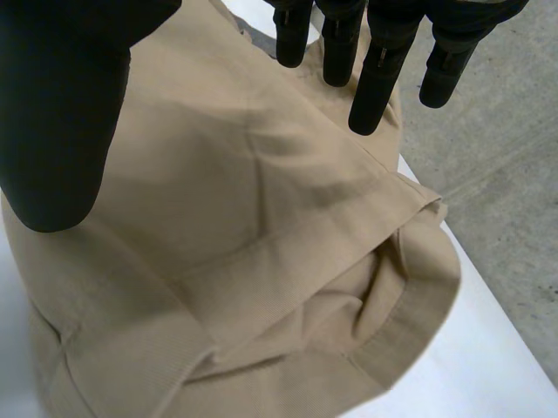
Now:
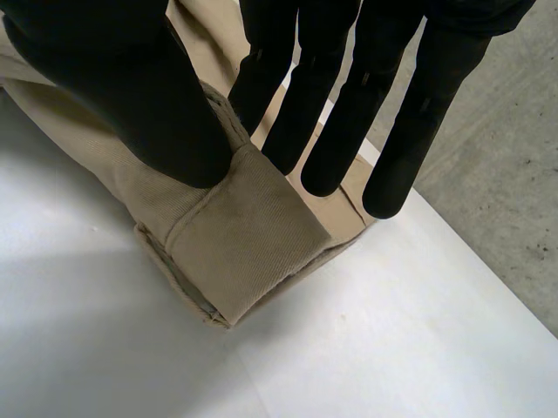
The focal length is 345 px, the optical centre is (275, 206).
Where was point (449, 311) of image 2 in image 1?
[451, 343]
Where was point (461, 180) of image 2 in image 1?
[485, 208]
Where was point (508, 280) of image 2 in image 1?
[513, 315]
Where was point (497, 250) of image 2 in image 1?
[507, 283]
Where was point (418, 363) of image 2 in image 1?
[415, 394]
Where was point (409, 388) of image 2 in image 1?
out of view
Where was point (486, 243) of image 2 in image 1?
[498, 275]
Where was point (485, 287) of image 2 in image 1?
[489, 321]
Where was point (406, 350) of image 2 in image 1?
[406, 380]
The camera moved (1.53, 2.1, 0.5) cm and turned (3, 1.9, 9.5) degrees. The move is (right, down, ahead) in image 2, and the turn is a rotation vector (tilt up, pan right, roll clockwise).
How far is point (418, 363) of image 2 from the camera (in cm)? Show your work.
Match in image 1: (415, 394)
Lens distortion: small
Without the rotation = (415, 394) rotated by (-3, -1.9, -9.5) degrees = (436, 390)
Parallax in y = 390 - 363 = 27 px
Pixels from centre = 390 - 206 = 184 px
Depth = (focal length × move down - pixels from centre × move ahead) / parallax = (345 × 2.1 - 184 × 0.5) / 27 = (724.5 - 92) / 27 = 632.5 / 27 = 23.4 cm
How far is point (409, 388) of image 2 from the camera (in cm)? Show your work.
Match in image 1: out of view, so can't triangulate
Depth by eye ≈ 20.6 cm
